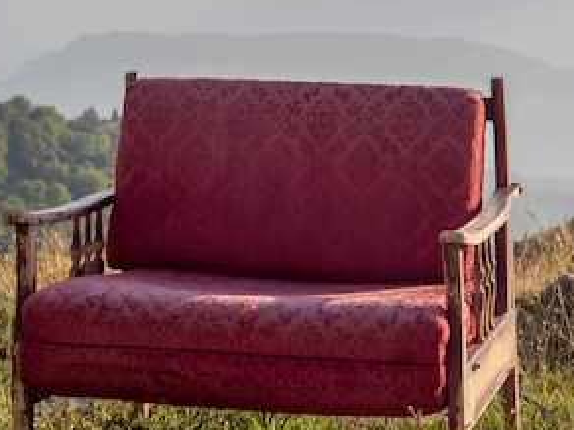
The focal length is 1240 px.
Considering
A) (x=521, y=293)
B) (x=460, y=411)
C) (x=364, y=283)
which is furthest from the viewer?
(x=521, y=293)

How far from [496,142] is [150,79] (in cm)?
127

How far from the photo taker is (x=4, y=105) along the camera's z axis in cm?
4856

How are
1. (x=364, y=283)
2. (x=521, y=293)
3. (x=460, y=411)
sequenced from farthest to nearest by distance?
(x=521, y=293), (x=364, y=283), (x=460, y=411)

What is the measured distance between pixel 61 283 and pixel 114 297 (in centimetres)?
23

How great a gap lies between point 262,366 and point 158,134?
127 centimetres

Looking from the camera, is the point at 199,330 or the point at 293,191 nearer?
the point at 199,330

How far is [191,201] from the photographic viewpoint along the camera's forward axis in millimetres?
4429

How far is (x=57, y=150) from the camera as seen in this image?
45.6 m

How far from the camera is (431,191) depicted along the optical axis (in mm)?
4179

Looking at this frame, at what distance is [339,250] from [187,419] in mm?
755

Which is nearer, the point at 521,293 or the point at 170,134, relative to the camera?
the point at 170,134

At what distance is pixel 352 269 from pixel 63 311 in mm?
1026

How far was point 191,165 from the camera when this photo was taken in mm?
4443

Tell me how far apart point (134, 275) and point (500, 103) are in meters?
1.37

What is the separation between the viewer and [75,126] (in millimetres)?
50012

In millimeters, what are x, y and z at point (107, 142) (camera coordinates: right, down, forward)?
(-7073, -2880, 49968)

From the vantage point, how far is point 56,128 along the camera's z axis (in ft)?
153

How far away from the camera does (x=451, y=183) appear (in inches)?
164

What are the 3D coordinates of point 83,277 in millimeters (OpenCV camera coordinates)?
(-638, 198, 3996)

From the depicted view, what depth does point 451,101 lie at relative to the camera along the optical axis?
4243mm

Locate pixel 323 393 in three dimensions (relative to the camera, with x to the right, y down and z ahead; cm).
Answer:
(10, 50, 347)

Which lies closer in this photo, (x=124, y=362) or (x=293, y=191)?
(x=124, y=362)
